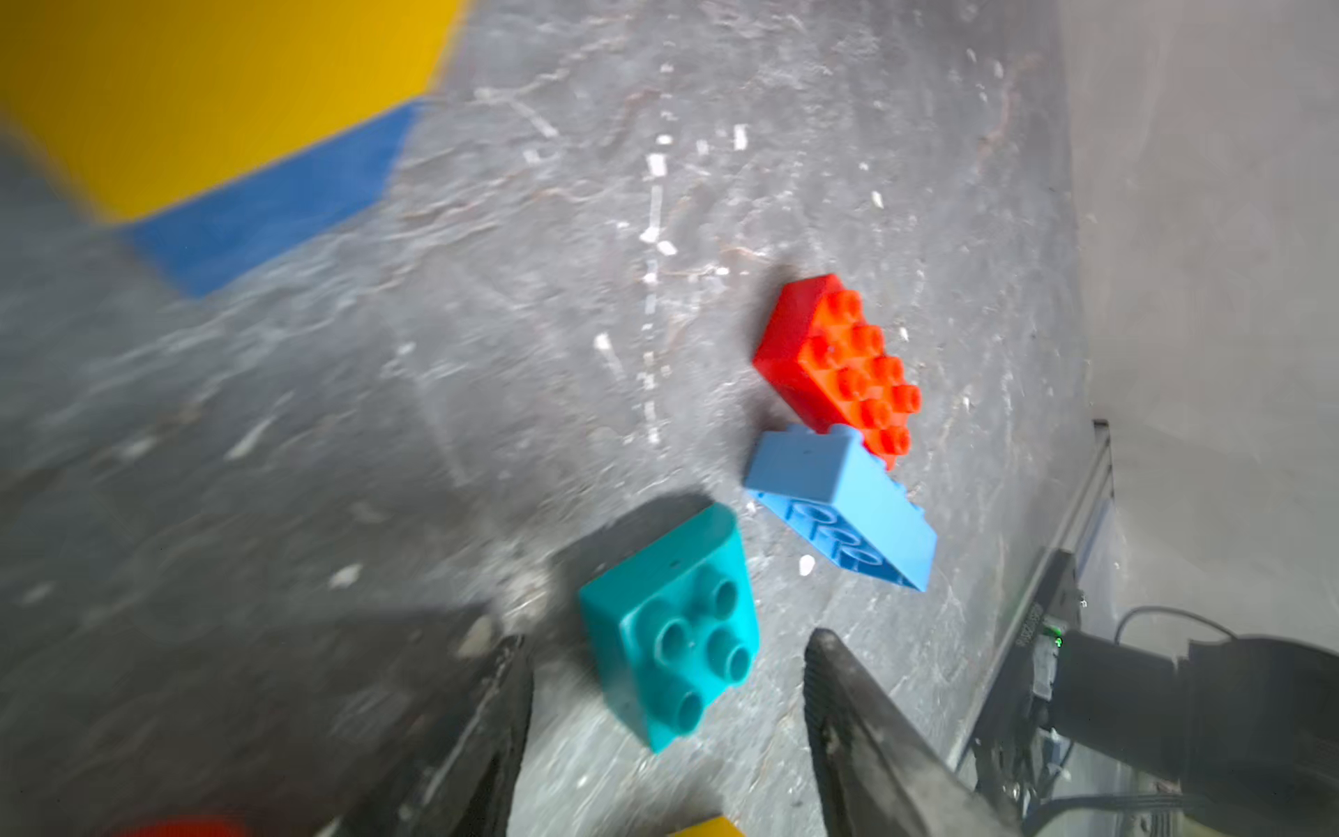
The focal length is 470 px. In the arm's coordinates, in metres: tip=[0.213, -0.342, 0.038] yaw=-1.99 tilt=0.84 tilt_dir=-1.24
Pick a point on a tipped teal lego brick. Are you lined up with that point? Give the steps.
Tipped teal lego brick: pixel (669, 629)
Spot straight below the gripper: (668, 664)
Error right in the image: about 0.001 m
Error up in the image: about 0.006 m
Image right, in the arm's axes = (cos(yaw), sin(yaw)) = (cos(-1.99), sin(-1.99)) = (-0.407, -0.913)
Image up, in the arm's axes = (-sin(yaw), cos(yaw)) = (0.913, -0.407)
Move = error right * image right + error up * image up = 0.001 * (-0.407, -0.913) + 0.006 * (0.913, -0.407) = (0.005, -0.003) m
New position = tip + move = (0.213, -0.342) + (0.005, -0.003) = (0.218, -0.345) m
Length of the move = sqrt(0.005^2 + (-0.003)^2) = 0.006 m
Lined up (within 0.02 m)? 0.006 < 0.02, so yes
